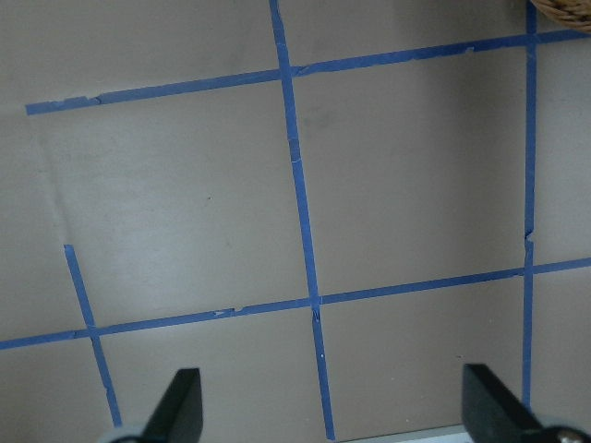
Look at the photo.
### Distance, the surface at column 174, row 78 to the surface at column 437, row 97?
251 mm

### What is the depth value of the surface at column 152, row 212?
435 mm

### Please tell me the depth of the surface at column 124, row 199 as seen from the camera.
431 mm

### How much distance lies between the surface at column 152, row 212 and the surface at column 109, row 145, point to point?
77 mm

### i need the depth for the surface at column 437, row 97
415 mm

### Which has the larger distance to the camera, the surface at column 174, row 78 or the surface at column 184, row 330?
the surface at column 184, row 330

